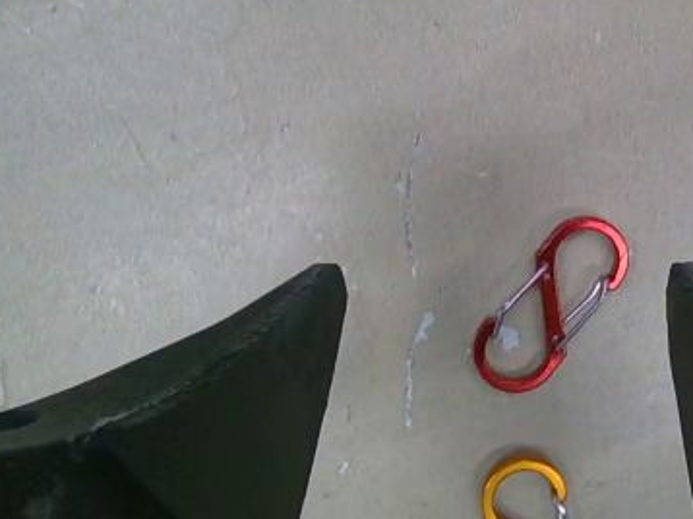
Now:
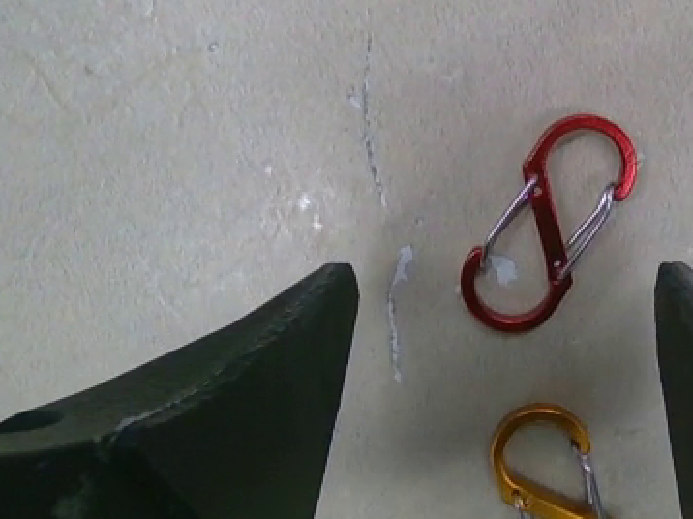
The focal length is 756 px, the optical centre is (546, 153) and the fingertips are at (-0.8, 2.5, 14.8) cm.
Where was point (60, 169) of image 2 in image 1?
[137, 218]
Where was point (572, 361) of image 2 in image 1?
[557, 420]
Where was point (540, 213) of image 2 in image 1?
[546, 294]
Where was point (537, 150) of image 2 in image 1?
[549, 241]
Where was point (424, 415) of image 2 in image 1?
[427, 458]
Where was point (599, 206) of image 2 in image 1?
[593, 292]
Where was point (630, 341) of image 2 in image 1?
[607, 407]
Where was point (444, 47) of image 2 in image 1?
[480, 148]
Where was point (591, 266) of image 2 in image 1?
[582, 341]
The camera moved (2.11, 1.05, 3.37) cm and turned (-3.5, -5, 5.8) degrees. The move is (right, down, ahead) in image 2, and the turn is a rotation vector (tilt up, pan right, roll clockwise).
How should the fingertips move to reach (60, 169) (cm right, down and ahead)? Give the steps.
Match in image 1: (137, 218)
Lens distortion: small
Corrected for the turn = (137, 218) rotated by (3.5, 5, -5.8) degrees = (226, 206)
Parallax in x = 226 - 60 = 166 px
Pixels from centre = 226 - 546 = -320 px
Depth = (focal length * move right - pixels from centre * move ahead) / parallax = (756 * 2.11 - (-320) * 3.37) / 166 = (1595.16 - (-1078.4)) / 166 = 2673.56 / 166 = 16.1 cm
Right of the camera: about -10.5 cm
Down from the camera: about 0.3 cm
Offset = (right, down, depth) - fingertips = (-10.5, 0.3, 16.1) - (-0.8, 2.5, 14.8) = (-9.7, -2.2, 1.3) cm
Between the fingers? no
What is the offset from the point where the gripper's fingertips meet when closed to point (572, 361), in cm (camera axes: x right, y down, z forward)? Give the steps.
Match in image 1: (557, 420)
Lens distortion: small
Corrected for the turn = (557, 420) rotated by (3.5, 5, -5.8) degrees = (647, 365)
Parallax in x = 647 - 572 = 75 px
Pixels from centre = 647 - 546 = 101 px
Depth = (focal length * move right - pixels from centre * move ahead) / parallax = (756 * 2.11 - 101 * 3.37) / 75 = (1595.16 - 340.37) / 75 = 1254.79 / 75 = 16.7 cm
Right of the camera = (x - centre x) * depth / focal length = (572 - 546) * 16.7 / 756 = 0.6 cm
Down from the camera = (y - centre y) * depth / focal length = (361 - 153) * 16.7 / 756 = 4.6 cm
Offset = (right, down, depth) - fingertips = (0.6, 4.6, 16.7) - (-0.8, 2.5, 14.8) = (1.4, 2.1, 1.9) cm
Between the fingers? no
